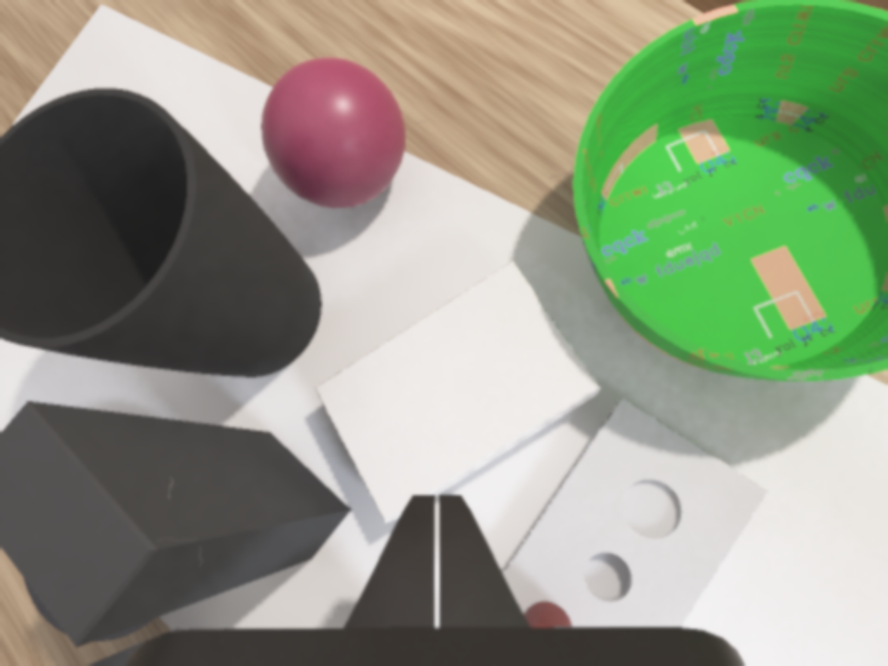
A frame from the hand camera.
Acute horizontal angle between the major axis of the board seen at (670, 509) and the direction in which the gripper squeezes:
54°
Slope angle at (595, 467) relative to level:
0°
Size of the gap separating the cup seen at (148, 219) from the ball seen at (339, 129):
0.015 metres
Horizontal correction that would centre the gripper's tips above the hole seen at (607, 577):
0.052 metres
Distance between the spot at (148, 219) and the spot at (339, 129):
0.080 metres
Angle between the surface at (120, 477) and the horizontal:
90°
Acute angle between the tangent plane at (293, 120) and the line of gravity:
67°
